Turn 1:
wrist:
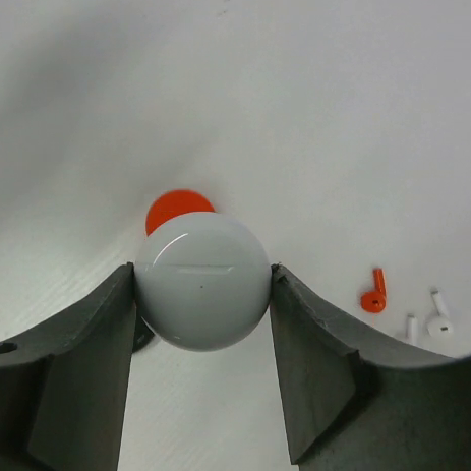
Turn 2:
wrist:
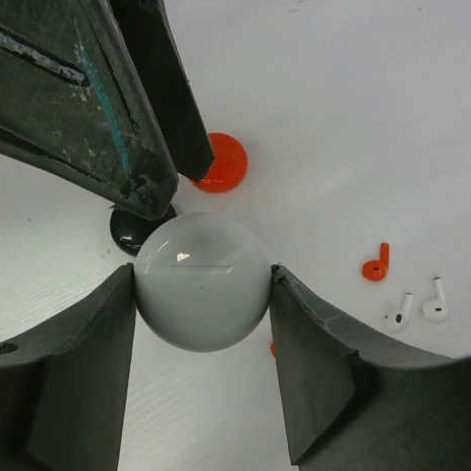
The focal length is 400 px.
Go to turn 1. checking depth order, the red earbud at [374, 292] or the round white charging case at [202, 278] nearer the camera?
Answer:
Of the red earbud at [374, 292] and the round white charging case at [202, 278], the lower depth value goes to the round white charging case.
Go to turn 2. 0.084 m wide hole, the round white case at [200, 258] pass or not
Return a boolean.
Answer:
true
